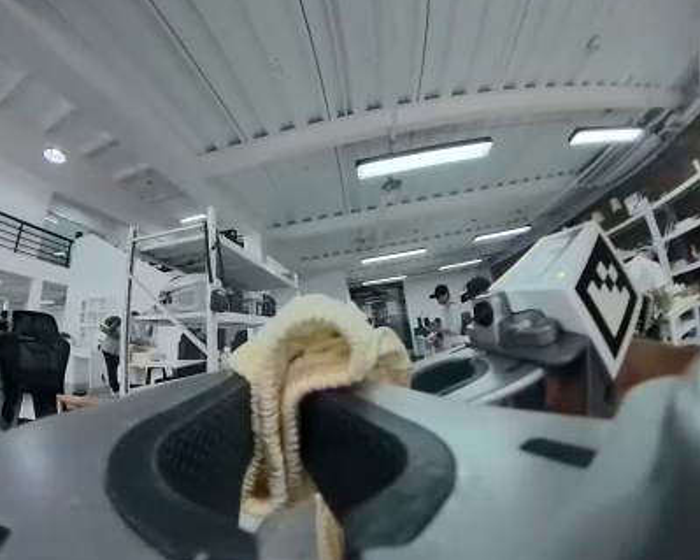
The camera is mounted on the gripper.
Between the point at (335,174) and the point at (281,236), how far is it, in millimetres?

1497 millimetres

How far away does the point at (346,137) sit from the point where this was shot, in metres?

1.97 metres

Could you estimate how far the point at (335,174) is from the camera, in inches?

111 inches

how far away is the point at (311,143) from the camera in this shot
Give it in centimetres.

195 centimetres

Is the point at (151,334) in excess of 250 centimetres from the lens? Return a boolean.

true

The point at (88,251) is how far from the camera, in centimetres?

448 centimetres

